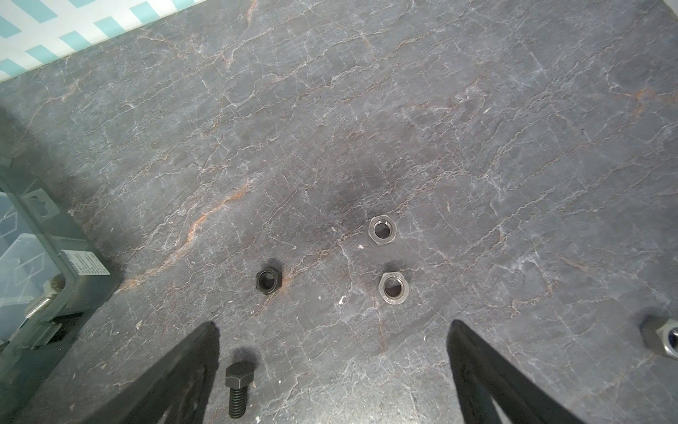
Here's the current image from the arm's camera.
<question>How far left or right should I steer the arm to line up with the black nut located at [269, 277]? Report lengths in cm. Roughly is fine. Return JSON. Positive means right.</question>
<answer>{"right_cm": -6}</answer>
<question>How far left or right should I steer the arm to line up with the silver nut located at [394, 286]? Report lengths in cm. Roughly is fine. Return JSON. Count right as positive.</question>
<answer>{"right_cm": 6}</answer>
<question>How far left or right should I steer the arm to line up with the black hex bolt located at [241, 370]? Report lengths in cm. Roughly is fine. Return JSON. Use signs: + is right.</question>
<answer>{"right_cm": -7}</answer>
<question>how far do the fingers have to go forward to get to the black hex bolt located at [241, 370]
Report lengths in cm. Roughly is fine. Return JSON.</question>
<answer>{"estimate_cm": 6}</answer>
